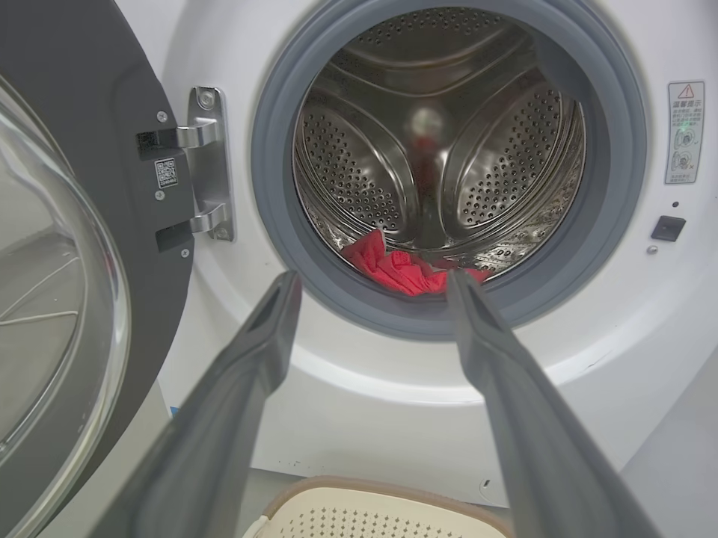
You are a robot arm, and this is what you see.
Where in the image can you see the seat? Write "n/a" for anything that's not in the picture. n/a
What's the 3D distance the surface at (34, 492) to the clothes at (395, 269)? Use cm. Number only. Write "n/a" for anything that's not in the picture. 34.1
